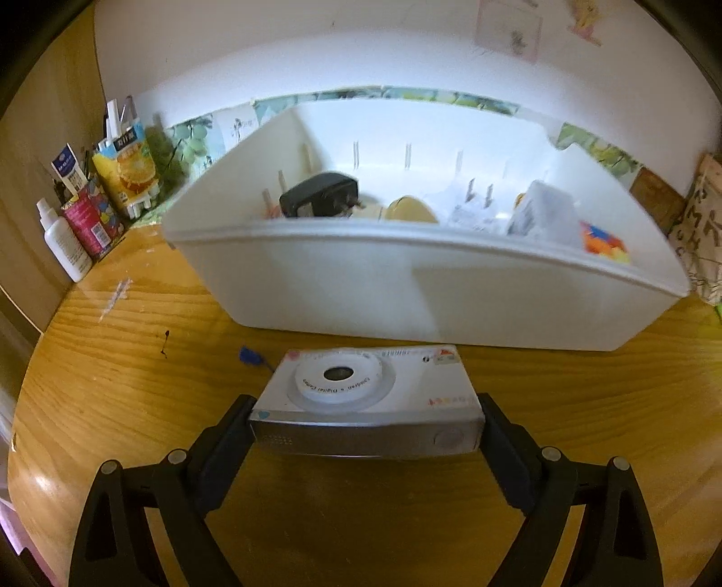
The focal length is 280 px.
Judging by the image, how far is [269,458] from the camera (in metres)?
0.128

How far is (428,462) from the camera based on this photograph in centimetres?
12.6

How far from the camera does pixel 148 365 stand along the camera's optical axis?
0.158 m

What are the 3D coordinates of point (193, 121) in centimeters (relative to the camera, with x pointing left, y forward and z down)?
(23.2, 24.9, -26.6)

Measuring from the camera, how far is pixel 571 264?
8.9 cm

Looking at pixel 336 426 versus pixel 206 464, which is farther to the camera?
pixel 336 426

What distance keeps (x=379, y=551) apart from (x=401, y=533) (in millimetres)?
15

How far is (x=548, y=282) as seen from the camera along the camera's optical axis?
101mm

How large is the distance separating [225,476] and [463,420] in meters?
0.084

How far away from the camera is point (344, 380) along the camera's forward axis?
0.108m

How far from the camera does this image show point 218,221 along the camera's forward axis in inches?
6.02

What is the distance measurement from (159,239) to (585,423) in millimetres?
427

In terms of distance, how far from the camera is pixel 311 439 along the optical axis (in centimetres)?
9.7

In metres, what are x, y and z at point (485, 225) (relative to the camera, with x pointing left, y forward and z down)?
(-0.068, 0.143, -0.054)

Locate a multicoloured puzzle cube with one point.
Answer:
(605, 244)

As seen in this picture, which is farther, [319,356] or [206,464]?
[319,356]

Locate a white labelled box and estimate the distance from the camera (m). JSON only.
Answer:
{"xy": [542, 212], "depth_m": 0.139}

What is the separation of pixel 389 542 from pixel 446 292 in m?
0.122

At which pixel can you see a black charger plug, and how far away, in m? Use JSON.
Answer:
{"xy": [321, 196], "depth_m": 0.191}

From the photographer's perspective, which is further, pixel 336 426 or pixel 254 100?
pixel 254 100
